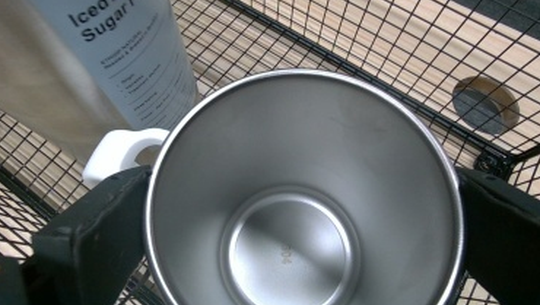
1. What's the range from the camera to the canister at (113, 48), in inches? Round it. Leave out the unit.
4
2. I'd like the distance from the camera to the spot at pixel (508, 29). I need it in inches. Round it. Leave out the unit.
10
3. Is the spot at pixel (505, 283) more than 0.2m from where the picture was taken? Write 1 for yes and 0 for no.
0
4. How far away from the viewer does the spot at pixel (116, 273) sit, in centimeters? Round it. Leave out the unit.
7
